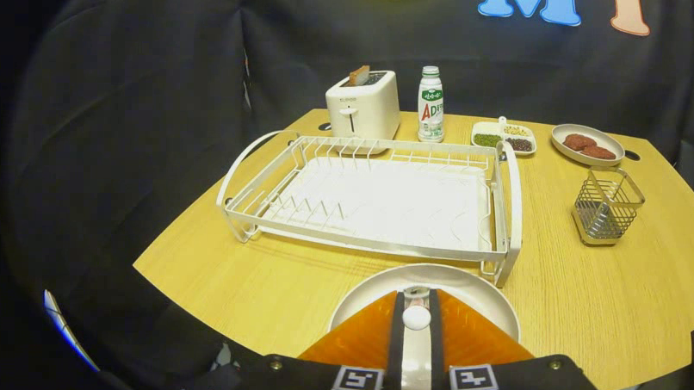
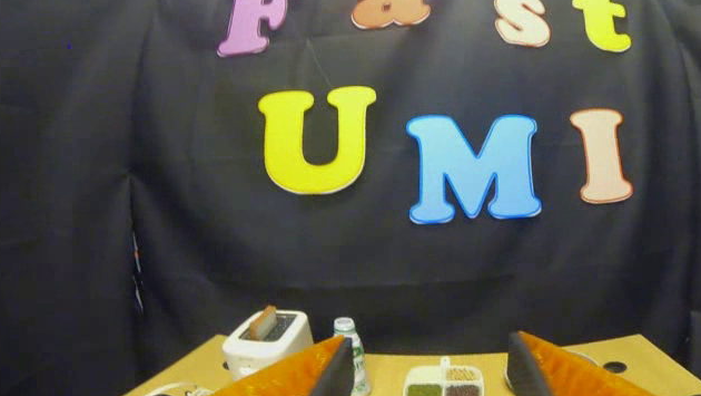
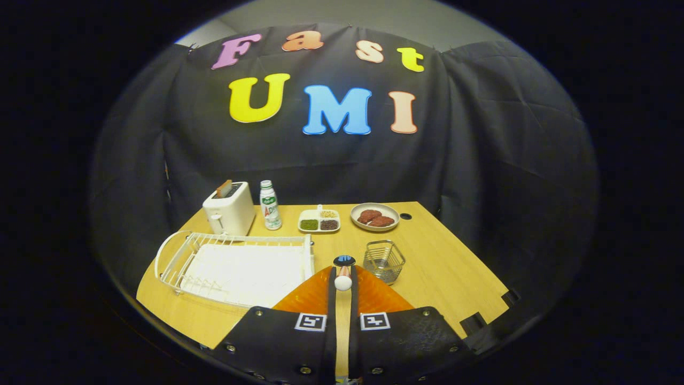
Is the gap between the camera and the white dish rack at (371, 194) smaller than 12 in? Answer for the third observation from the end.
Nope.
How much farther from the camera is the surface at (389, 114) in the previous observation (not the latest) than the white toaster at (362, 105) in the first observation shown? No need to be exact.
15 in.
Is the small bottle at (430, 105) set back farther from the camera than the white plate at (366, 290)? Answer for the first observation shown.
Yep.
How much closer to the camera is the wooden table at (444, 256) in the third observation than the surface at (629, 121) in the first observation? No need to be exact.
4 in.
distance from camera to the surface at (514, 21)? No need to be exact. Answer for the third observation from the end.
Around 23 in.
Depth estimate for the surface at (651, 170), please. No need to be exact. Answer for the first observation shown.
Around 14 in.
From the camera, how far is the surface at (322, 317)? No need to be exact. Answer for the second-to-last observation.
Around 36 in.
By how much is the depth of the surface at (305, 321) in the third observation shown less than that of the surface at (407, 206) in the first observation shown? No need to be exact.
14 in.
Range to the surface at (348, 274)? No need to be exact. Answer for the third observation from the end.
Around 13 in.
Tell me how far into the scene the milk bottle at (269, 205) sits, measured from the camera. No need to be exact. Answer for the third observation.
Around 21 in.
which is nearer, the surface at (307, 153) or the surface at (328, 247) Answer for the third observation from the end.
The surface at (328, 247).
